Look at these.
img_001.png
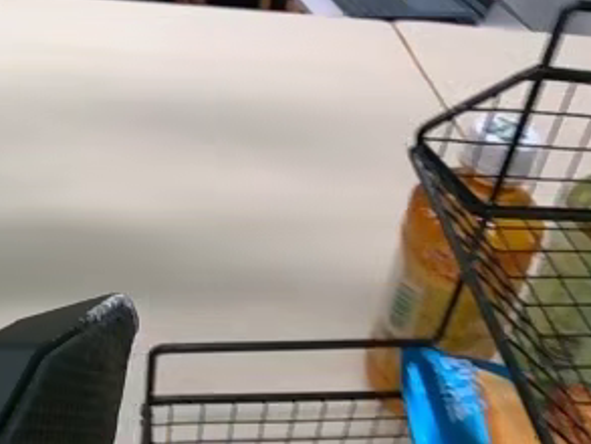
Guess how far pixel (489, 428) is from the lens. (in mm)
289
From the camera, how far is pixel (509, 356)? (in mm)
191
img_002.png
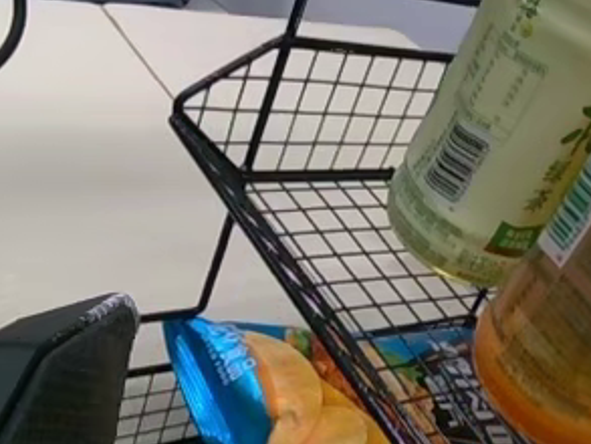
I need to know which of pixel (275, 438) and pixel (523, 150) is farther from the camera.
pixel (275, 438)
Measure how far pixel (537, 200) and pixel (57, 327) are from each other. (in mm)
213
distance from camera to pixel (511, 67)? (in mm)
245
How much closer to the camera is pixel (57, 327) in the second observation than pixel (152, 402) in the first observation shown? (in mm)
268
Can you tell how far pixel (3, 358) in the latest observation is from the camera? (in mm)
75
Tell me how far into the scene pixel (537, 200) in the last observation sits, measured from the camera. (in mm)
265
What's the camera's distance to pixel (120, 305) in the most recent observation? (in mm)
98
